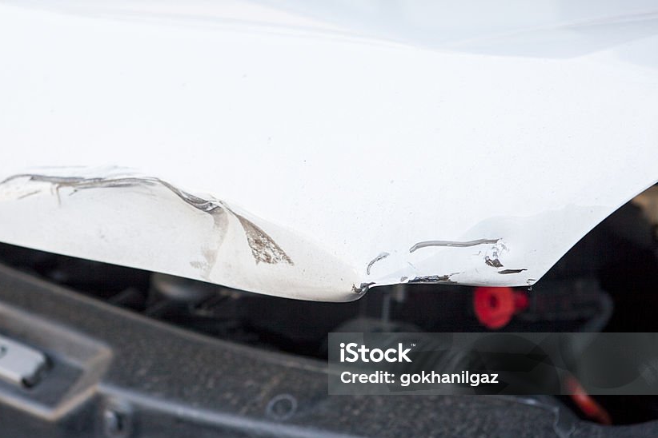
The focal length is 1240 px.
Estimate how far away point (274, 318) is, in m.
1.097
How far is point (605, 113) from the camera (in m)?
0.759
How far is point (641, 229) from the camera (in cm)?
113.5
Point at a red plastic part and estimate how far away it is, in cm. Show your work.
Pixel: (497, 305)
Endpoints: (473, 309), (529, 300)
Apparent span = √((529 − 473)² + (309 − 300)²) = 57 px
Real span ≈ 5.0 cm
Distance = focal length × real span / apparent span = 1240 × 5.0 / 57 = 108.8 cm
